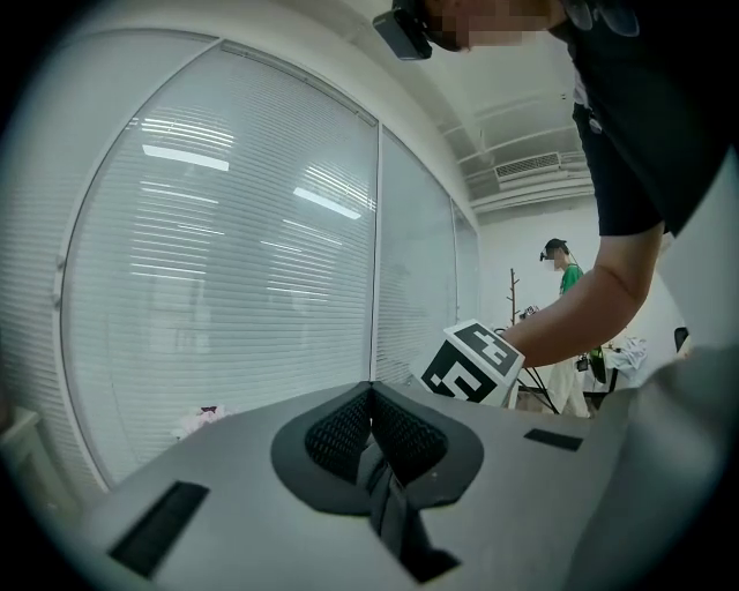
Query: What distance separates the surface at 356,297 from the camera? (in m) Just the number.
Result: 0.72
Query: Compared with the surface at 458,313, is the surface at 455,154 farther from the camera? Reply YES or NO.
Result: YES
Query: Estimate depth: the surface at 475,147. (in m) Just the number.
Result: 1.78
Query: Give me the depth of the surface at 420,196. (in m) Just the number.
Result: 1.18
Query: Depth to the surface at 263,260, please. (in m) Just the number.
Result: 0.48
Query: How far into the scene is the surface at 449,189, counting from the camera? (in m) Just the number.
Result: 1.65
